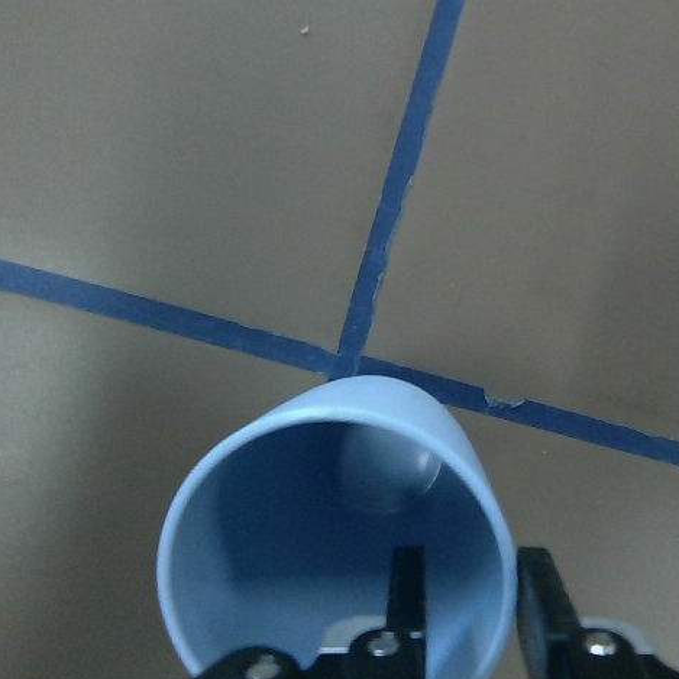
Input: Am I, at my fingertips, closer than 3 in to the light-blue plastic cup at x=271, y=578?
Output: yes
